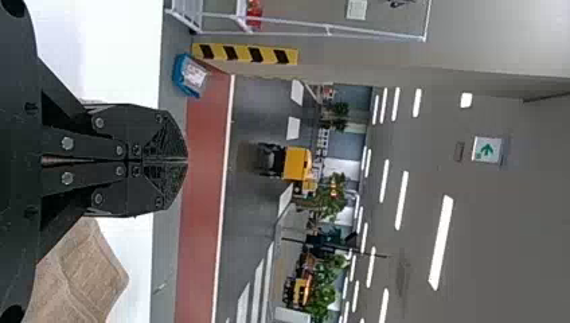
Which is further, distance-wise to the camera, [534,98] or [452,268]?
[452,268]

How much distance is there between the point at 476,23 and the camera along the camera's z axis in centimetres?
177.9

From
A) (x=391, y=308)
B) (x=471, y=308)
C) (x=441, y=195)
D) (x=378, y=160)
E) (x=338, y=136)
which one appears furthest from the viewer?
(x=338, y=136)

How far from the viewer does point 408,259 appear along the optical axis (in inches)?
207.08

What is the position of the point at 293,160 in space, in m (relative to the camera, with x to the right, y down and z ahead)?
(0.142, 0.009, 4.872)

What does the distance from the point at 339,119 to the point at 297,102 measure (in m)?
7.633

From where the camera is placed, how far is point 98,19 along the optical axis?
41.2 centimetres

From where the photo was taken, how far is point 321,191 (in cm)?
973.6

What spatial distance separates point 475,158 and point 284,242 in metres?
6.066

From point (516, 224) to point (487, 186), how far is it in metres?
0.608

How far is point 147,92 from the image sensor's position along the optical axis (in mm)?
526

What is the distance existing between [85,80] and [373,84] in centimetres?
246.1

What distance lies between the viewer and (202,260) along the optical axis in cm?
284.6

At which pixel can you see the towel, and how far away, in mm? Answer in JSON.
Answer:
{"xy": [79, 276], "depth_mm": 410}

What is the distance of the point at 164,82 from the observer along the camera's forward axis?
188.8 centimetres

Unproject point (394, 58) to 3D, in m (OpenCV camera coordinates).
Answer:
(0.714, -0.664, 1.892)

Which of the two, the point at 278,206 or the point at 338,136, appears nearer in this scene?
the point at 278,206

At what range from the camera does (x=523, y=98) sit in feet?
7.790
